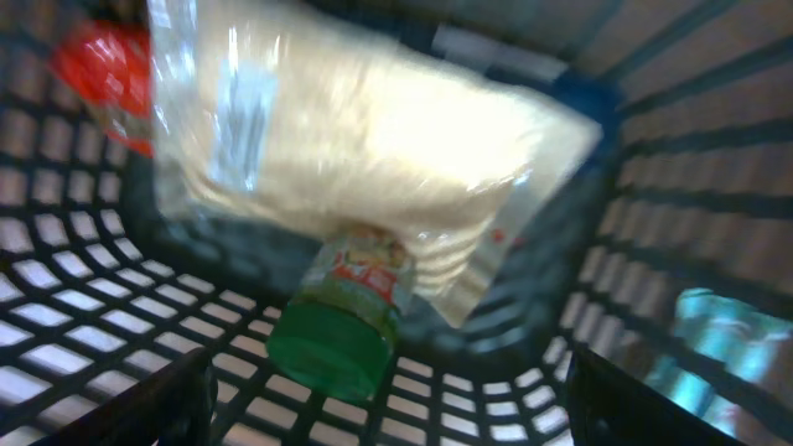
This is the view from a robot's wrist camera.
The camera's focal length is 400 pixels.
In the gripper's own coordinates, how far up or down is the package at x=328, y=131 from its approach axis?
Up by 2.3 cm.
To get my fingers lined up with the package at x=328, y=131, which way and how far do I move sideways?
Left by 3.7 cm.
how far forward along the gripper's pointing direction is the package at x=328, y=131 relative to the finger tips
15.8 cm.
